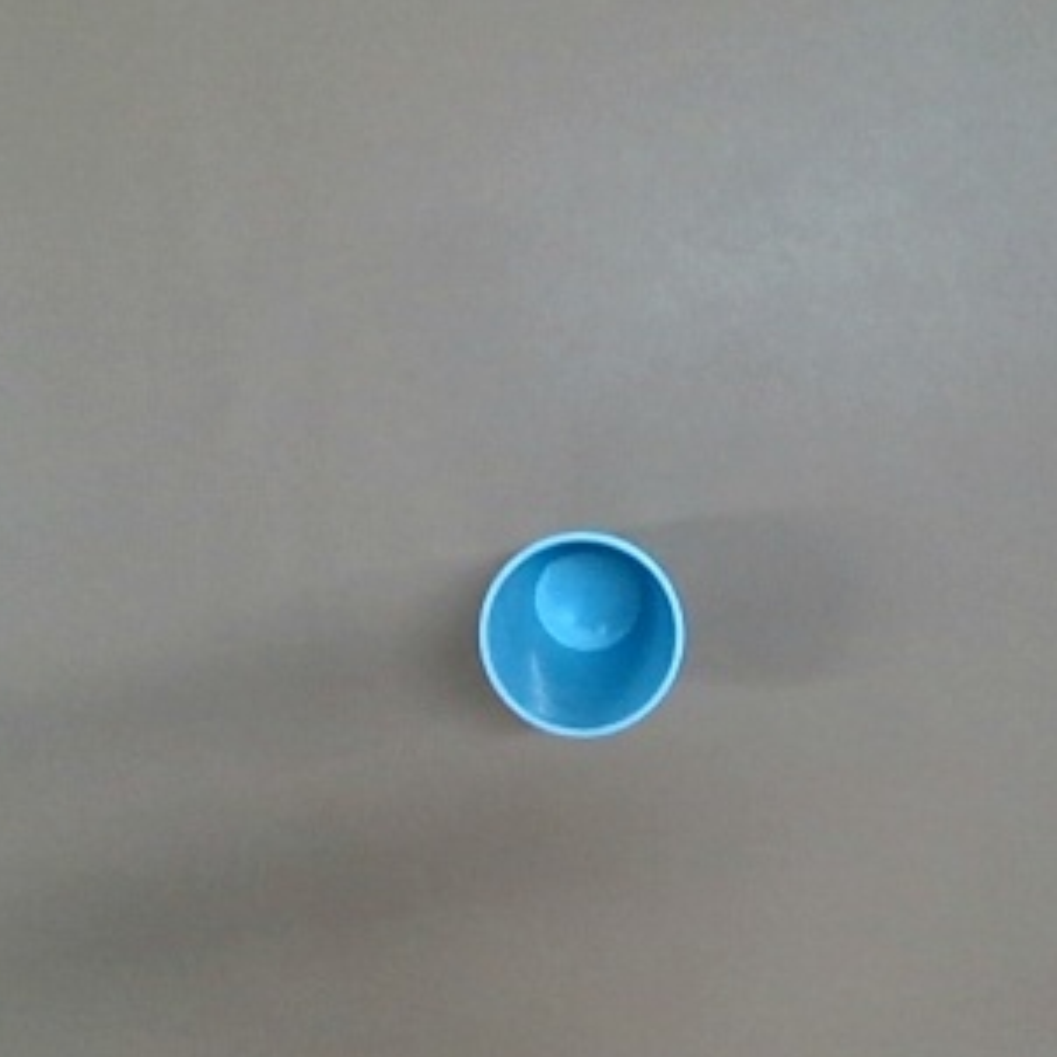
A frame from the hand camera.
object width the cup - 8.4 centimetres
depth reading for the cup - 60.8 centimetres
